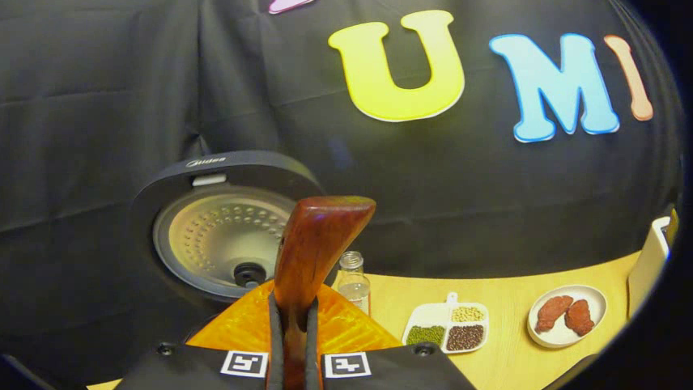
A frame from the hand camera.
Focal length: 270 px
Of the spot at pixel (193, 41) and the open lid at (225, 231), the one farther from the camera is the spot at pixel (193, 41).
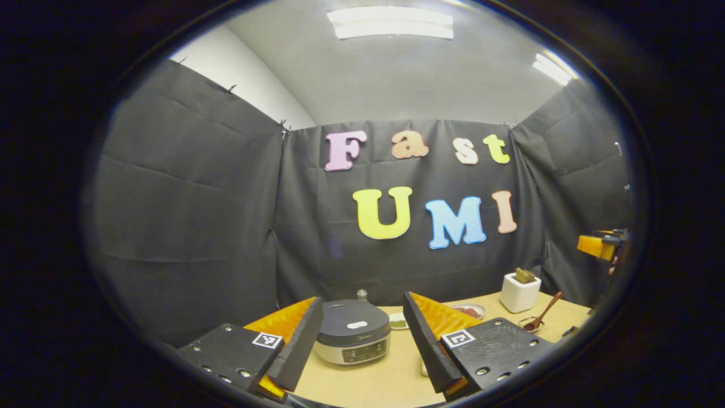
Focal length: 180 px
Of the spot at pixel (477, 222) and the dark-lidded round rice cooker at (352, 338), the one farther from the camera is the spot at pixel (477, 222).
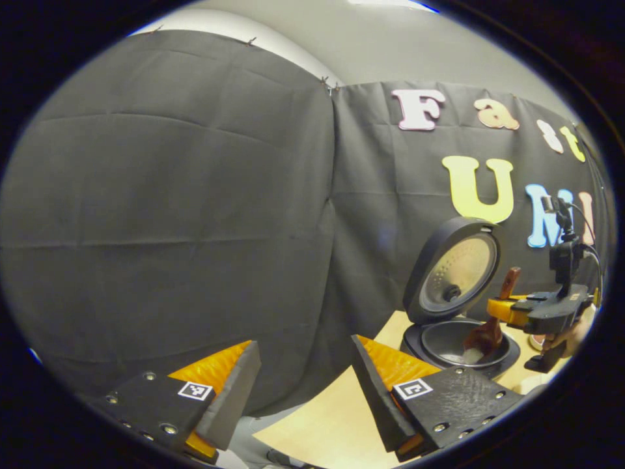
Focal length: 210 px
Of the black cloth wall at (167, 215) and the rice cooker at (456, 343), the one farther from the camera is the black cloth wall.
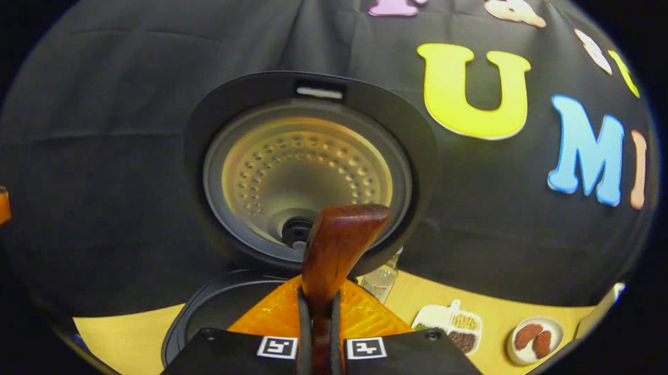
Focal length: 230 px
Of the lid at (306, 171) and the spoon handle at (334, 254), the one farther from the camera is the lid.
